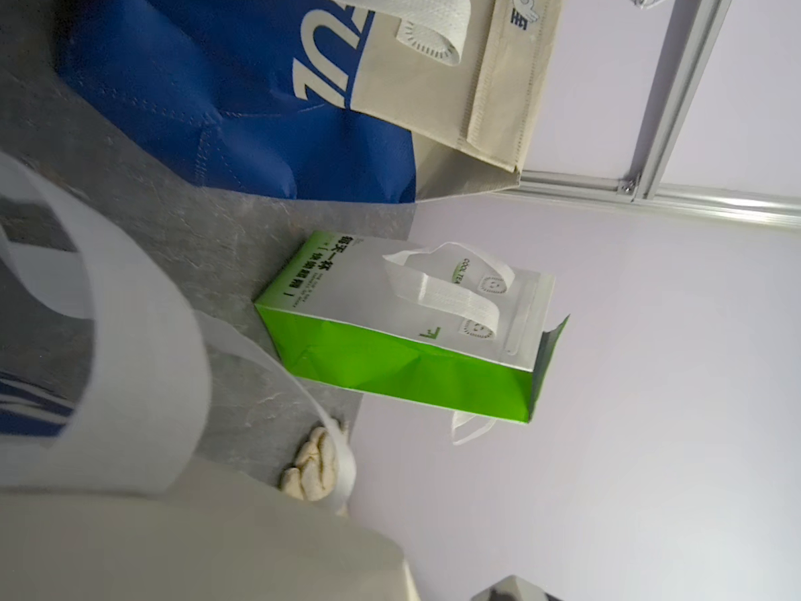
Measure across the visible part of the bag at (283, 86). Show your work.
Actual size: about 26.0 cm
Opposite edges: (70, 86), (542, 86)
Size in pixels = 542 - 70 = 472 px
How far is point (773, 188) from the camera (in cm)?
71.3
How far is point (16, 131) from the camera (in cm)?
23.6
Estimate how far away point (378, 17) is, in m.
0.216
